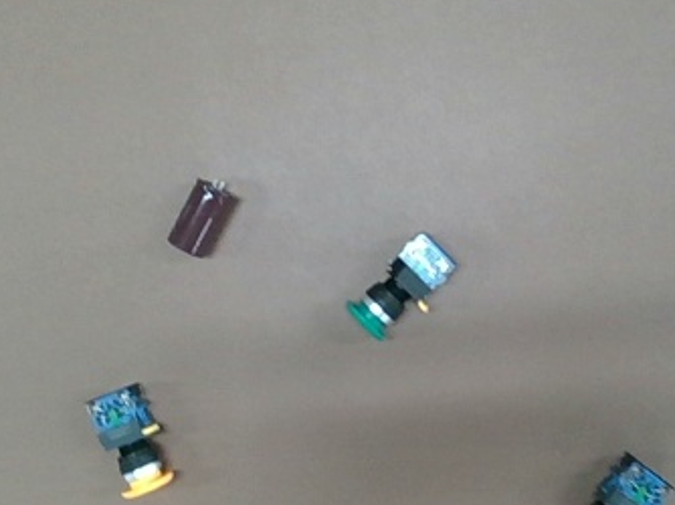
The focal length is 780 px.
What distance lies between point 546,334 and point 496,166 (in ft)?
0.414

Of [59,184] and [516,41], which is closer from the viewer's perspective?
[516,41]

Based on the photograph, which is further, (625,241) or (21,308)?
(21,308)

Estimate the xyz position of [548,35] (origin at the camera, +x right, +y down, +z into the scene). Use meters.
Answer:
(0.149, -0.153, 0.552)

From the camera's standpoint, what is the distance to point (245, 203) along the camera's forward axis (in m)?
0.579

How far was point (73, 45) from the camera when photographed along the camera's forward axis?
587mm

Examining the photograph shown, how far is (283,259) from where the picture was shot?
57.8 cm

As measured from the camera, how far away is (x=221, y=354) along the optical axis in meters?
0.586

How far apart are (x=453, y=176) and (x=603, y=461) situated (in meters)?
0.234

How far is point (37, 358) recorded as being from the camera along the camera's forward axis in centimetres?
60.1

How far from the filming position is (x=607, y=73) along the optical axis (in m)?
0.549

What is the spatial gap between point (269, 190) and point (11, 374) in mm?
247

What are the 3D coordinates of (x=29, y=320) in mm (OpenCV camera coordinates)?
(-236, 52, 600)

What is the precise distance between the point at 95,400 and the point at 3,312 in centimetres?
10.7

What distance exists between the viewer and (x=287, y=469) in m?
0.585

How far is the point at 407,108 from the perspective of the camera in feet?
1.850

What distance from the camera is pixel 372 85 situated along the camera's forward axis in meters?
0.566

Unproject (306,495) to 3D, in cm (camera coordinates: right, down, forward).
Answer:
(-2.3, 18.3, 58.5)

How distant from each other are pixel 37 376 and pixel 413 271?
30.1 centimetres

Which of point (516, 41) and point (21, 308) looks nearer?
point (516, 41)

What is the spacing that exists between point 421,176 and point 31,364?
330mm
